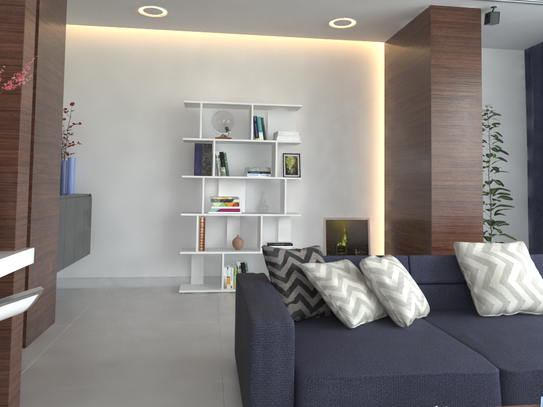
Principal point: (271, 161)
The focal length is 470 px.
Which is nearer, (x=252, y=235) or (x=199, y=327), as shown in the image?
(x=199, y=327)

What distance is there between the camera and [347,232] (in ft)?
16.1

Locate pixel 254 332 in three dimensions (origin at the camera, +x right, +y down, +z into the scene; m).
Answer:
(-0.07, 0.65, 1.79)

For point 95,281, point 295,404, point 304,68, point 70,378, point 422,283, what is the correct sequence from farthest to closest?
point 304,68 → point 95,281 → point 422,283 → point 70,378 → point 295,404

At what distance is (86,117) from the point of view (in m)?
4.64

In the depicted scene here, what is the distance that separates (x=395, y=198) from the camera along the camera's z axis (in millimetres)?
4574

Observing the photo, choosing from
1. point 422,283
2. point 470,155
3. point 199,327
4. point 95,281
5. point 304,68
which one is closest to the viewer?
point 422,283

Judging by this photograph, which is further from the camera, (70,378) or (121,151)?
(121,151)

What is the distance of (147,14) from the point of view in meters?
4.22

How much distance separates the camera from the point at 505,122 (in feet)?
16.7

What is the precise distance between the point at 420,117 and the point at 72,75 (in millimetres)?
3347

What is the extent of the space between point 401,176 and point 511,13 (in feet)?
5.64

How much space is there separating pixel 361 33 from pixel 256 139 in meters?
1.49

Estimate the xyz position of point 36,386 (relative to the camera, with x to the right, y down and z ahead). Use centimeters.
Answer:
(-117, 112, 233)

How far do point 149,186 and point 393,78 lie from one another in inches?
105

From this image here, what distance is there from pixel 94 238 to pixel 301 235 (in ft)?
6.79

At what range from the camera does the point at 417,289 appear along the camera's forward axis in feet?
8.30

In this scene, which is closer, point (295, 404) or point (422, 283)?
point (295, 404)

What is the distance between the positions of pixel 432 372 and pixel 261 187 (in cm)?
314

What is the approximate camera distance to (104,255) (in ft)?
15.1

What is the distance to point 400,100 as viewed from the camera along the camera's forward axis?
452 cm

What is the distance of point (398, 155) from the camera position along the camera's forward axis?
4531 mm

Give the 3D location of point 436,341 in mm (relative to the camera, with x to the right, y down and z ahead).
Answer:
(759, 826, 2158)
